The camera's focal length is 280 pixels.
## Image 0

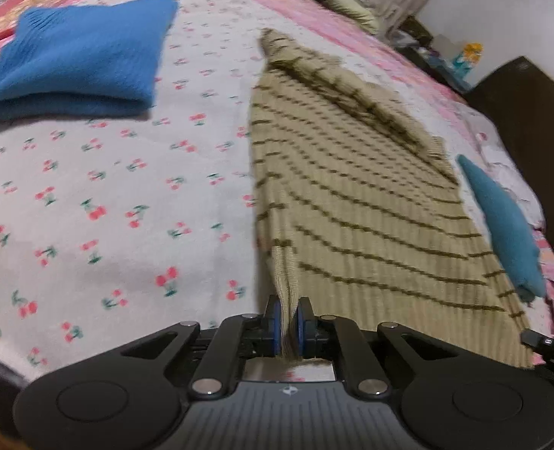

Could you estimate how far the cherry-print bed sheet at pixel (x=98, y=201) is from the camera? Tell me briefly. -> It's 15.4 centimeters away.
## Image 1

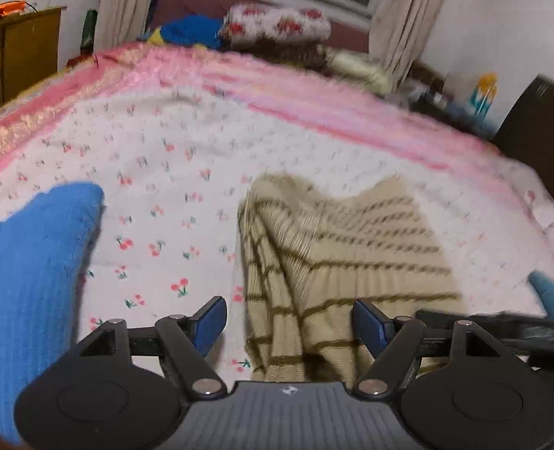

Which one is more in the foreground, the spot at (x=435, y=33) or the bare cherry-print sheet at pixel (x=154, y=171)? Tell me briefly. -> Pretty sure it's the bare cherry-print sheet at pixel (x=154, y=171).
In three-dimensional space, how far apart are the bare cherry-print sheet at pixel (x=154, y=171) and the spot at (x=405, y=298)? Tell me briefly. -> Around 26.3 centimeters.
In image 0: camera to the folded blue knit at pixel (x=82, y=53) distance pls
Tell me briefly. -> The depth is 15.0 centimeters.
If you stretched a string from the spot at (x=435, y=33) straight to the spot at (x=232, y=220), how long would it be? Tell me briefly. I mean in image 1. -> Around 238.9 centimeters, point to point.
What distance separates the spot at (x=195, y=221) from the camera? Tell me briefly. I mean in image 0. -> Its depth is about 18.2 centimeters.
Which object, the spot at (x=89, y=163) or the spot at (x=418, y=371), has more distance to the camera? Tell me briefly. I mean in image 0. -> The spot at (x=89, y=163) lies farther out.
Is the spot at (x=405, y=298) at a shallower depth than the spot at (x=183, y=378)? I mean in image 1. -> No
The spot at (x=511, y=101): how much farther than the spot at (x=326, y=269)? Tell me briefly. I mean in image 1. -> Looks like 101.6 centimeters.
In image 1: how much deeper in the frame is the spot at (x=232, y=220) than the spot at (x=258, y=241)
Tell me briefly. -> It's 6.7 centimeters deeper.
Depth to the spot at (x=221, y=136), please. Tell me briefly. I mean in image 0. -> About 23.3 centimeters.
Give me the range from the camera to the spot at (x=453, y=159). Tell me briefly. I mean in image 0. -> It's roughly 54.2 centimeters from the lens.
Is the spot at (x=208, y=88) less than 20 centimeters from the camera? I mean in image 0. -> No
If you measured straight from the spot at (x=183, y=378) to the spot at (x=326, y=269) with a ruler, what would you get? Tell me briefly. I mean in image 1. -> Around 11.7 centimeters.
